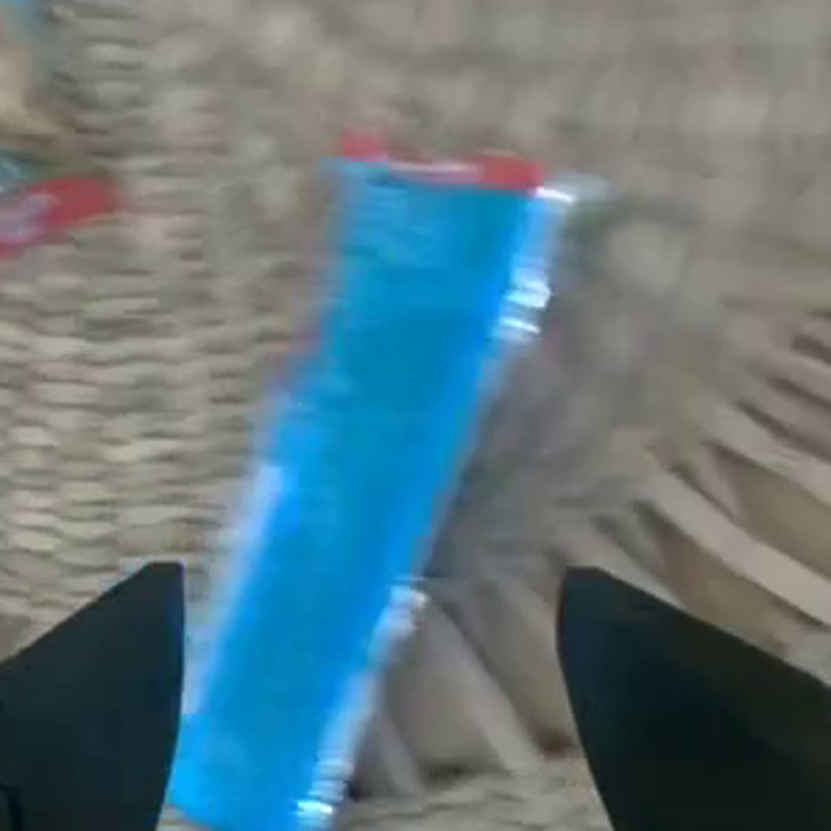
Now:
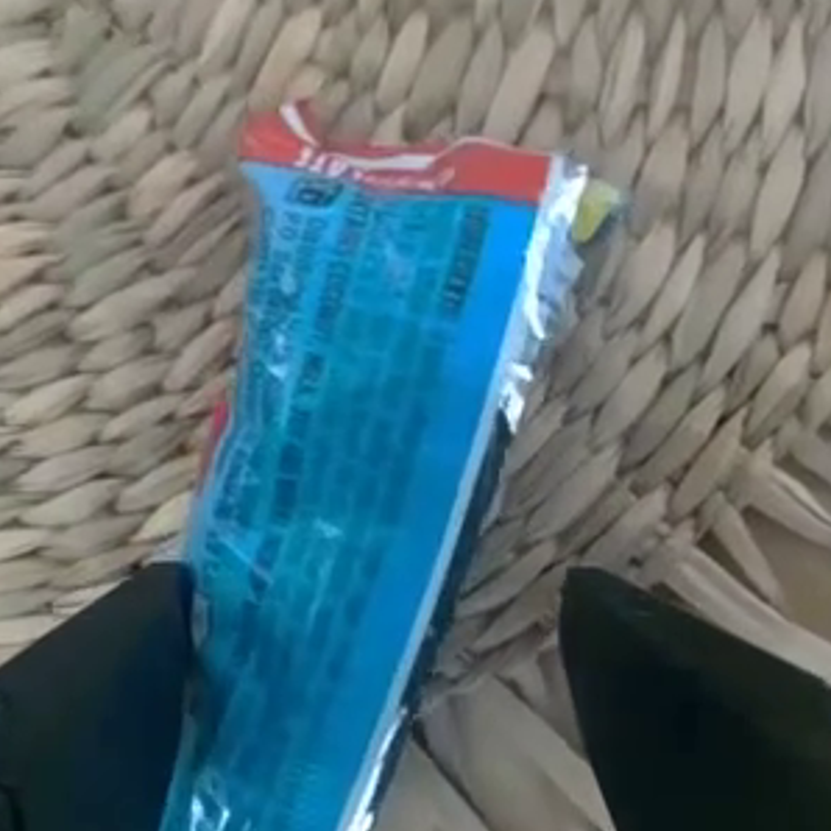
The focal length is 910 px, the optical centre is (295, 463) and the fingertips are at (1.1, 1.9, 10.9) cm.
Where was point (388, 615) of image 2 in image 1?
[409, 516]
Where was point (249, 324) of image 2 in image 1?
[331, 287]
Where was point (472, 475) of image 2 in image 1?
[477, 406]
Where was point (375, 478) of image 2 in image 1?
[404, 407]
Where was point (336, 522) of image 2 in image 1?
[371, 446]
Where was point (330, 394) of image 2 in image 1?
[381, 335]
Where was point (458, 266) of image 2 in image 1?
[476, 244]
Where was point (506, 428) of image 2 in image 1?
[509, 372]
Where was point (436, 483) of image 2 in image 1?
[448, 411]
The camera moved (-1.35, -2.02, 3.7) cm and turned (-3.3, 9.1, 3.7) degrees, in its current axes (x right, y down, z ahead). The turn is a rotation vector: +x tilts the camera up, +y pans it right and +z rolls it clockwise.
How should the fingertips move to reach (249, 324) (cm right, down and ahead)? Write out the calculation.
In image 1: (331, 287)
Lens distortion: small
With the camera's turn undone = (331, 287) rotated by (3.3, -9.1, -3.7) degrees = (172, 233)
Parallax in y = 233 - 324 = -91 px
Pixels from centre = 233 - 463 = -230 px
Depth = (focal length * move down - pixels from centre * move ahead) / parallax = (910 * (-2.02) - (-230) * 3.7) / (-91) = (-1838.2 - (-851)) / (-91) = -987.2 / (-91) = 10.8 cm
Right of the camera = (x - centre x) * depth / focal length = (249 - 295) * 10.8 / 910 = -0.5 cm
Down from the camera = (y - centre y) * depth / focal length = (324 - 463) * 10.8 / 910 = -1.6 cm
From the fingertips = (right, down, depth) - fingertips = (-0.5, -1.6, 10.8) - (1.1, 1.9, 10.9) = (-1.6, -3.5, -0.1) cm
Between the fingers? no
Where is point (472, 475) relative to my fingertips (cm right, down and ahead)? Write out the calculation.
In image 1: (477, 406)
Lens distortion: small
With the camera's turn undone = (477, 406) rotated by (3.3, -9.1, -3.7) degrees = (325, 348)
Parallax in x = 325 - 472 = -147 px
Pixels from centre = 325 - 295 = 30 px
Depth = (focal length * move right - pixels from centre * move ahead) / parallax = (910 * (-1.35) - 30 * 3.7) / (-147) = (-1228.5 - 111) / (-147) = -1339.5 / (-147) = 9.1 cm
Right of the camera = (x - centre x) * depth / focal length = (472 - 295) * 9.1 / 910 = 1.8 cm
Down from the camera = (y - centre y) * depth / focal length = (475 - 463) * 9.1 / 910 = 0.1 cm
From the fingertips = (right, down, depth) - fingertips = (1.8, 0.1, 9.1) - (1.1, 1.9, 10.9) = (0.7, -1.8, -1.8) cm
Between the fingers? no
